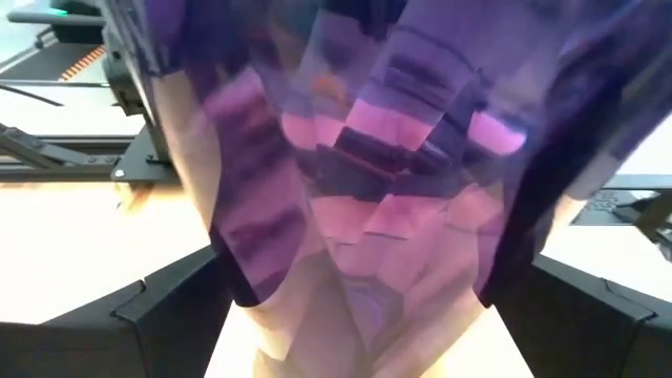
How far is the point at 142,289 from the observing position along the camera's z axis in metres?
0.068

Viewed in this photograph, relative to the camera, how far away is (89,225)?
357 mm

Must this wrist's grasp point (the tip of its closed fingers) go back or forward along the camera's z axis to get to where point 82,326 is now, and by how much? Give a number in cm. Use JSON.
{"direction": "back", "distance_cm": 5.6}

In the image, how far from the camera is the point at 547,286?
80mm

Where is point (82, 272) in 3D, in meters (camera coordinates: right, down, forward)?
(-0.236, 0.076, 0.314)

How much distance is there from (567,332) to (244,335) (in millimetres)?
255

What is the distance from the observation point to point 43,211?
368mm

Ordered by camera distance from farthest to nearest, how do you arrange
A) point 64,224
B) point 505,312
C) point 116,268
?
point 64,224 → point 116,268 → point 505,312

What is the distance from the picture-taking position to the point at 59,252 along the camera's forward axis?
0.329 m

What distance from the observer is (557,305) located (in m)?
0.077

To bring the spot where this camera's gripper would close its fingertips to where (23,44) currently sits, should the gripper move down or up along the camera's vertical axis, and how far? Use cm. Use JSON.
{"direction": "up", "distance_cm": 118.4}

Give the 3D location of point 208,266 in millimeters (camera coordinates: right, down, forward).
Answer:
(-32, 19, 84)

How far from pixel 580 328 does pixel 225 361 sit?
0.256 m

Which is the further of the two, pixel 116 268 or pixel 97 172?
pixel 97 172

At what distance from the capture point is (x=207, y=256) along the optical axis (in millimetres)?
87

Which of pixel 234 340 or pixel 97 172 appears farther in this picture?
pixel 97 172

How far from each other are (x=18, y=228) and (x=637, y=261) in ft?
1.676

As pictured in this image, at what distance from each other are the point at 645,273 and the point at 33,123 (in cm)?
68.5

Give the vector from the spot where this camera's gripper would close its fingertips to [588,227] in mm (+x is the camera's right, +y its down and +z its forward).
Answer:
(125, 1, 72)

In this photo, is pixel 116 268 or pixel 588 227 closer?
pixel 588 227

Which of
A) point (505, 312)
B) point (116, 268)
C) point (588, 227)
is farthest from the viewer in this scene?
point (116, 268)

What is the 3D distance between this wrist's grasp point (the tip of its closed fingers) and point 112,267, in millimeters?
311

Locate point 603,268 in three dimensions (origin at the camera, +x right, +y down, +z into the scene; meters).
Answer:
(0.129, 0.038, 0.163)

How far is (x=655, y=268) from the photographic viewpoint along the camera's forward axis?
0.162m

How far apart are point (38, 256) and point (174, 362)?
35.9cm

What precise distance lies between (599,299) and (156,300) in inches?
3.39

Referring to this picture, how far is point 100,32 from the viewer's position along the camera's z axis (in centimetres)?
69.6
